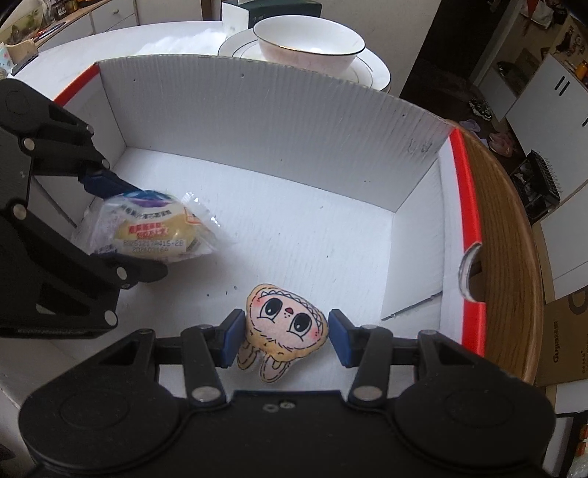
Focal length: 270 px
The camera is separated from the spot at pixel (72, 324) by 7.8 cm.
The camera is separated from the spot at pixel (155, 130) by 20.8 cm.
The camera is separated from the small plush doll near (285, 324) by 13.4 cm.
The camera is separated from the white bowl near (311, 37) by 24.0 cm.
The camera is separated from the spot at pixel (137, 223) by 13.6 cm.
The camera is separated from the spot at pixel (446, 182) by 13.9 cm.
